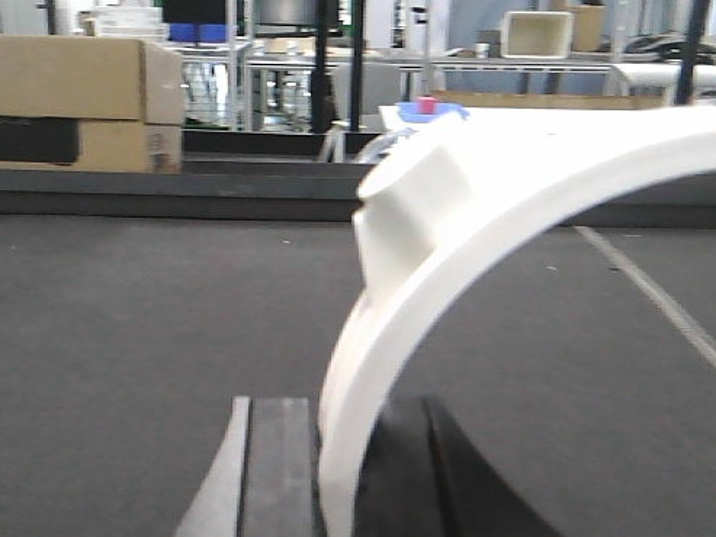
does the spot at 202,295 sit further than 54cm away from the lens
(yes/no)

yes

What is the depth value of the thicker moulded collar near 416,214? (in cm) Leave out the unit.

9.7

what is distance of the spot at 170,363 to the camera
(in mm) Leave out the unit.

739

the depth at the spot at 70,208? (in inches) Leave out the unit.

46.6

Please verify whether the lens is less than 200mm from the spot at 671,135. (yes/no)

yes

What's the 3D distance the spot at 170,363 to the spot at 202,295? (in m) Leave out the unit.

0.175

